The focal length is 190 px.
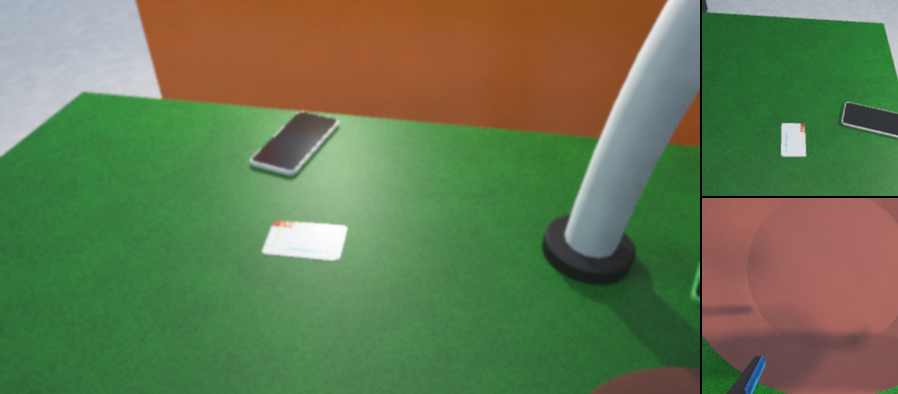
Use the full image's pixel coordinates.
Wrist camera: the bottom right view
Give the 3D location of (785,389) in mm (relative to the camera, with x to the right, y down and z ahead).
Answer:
(-15, 100, 204)

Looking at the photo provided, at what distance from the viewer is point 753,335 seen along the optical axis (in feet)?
0.638

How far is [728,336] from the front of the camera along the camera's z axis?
0.193m

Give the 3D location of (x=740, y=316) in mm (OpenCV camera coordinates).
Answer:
(-56, 20, 189)

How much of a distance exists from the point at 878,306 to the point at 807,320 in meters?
0.071

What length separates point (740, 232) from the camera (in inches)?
6.35

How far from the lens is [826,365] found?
0.196 meters

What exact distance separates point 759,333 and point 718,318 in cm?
4.0

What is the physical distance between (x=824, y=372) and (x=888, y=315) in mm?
91

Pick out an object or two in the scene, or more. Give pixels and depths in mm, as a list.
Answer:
- plate [831,283]: 168 mm

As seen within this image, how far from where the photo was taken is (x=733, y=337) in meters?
0.194

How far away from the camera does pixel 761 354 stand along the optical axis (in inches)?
7.82

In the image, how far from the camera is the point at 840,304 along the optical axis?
6.83 inches

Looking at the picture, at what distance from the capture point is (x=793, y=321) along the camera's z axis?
18.8 centimetres

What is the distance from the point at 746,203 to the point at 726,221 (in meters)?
0.022
